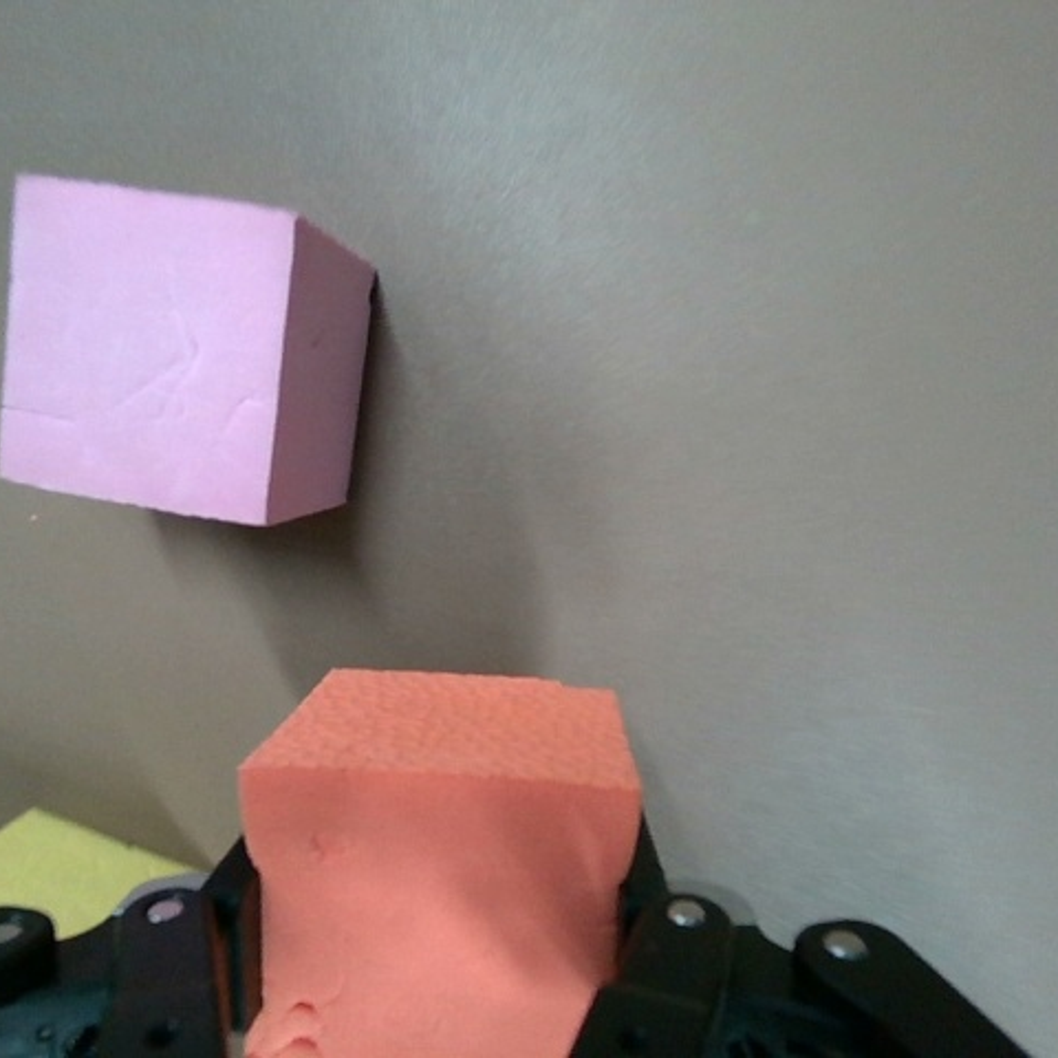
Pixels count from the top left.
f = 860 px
1. Do you know how wide the pink-looking cube at (184,347) is, in cm? Return JSON.
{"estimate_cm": 8.0}
2. The loose orange cube at (444,871) from the pink-looking cube at (184,347), distance, in cm? Return JSON.
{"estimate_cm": 11.3}
3. Tell me which of the loose orange cube at (444,871) and the pink-looking cube at (184,347) is more distant from the lens. Return JSON.
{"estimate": "pink-looking cube"}
